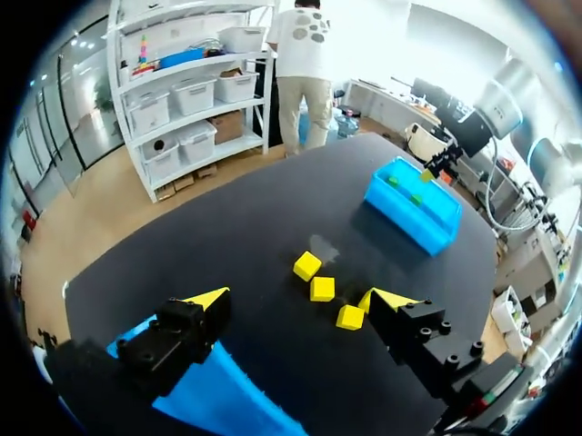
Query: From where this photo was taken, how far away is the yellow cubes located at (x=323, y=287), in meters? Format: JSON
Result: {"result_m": 0.261}
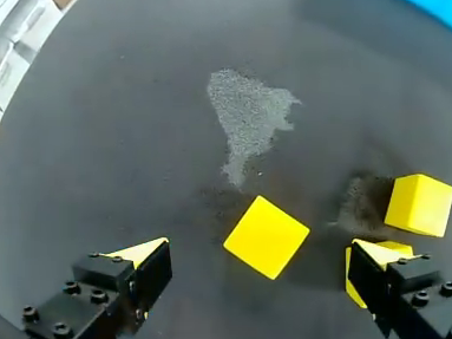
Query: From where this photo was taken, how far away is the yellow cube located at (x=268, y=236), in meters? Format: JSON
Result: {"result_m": 0.111}
